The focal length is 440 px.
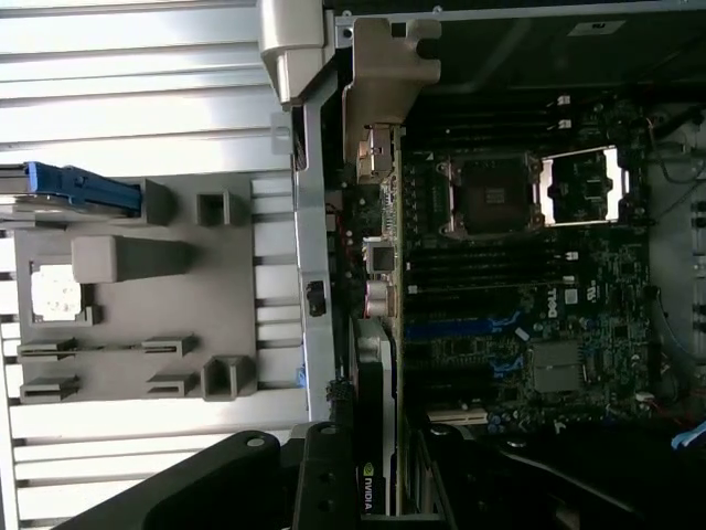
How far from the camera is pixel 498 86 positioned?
0.376 meters

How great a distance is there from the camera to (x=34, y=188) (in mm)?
240

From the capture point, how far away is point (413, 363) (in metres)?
0.397

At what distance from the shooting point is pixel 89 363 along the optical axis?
1.321 ft

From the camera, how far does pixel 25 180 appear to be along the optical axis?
0.817ft

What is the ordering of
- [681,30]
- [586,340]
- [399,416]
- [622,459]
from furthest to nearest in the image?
[586,340] > [622,459] > [681,30] > [399,416]

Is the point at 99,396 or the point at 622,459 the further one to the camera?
the point at 99,396

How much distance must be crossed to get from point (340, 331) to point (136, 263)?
0.146 metres

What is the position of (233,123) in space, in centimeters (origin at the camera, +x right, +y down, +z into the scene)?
(-11.0, -13.7, 40.2)

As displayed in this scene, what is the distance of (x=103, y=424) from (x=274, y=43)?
37.9 centimetres

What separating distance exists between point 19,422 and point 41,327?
101mm

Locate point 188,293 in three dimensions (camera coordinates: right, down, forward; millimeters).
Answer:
(-153, 21, 404)

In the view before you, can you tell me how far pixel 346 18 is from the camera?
0.774 ft

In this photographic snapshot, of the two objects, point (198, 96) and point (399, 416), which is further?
point (198, 96)

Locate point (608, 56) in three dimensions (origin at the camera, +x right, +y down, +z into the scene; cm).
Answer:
(19.4, -16.1, 32.4)

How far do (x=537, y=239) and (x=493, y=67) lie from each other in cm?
15.2

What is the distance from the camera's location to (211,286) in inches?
15.91

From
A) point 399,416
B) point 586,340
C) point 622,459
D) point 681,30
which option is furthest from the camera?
point 586,340

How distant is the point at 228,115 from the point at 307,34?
0.190 m

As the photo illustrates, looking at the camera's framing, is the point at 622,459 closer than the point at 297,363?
Yes

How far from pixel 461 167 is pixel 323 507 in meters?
0.355

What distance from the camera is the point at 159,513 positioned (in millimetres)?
75

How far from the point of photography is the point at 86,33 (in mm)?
397
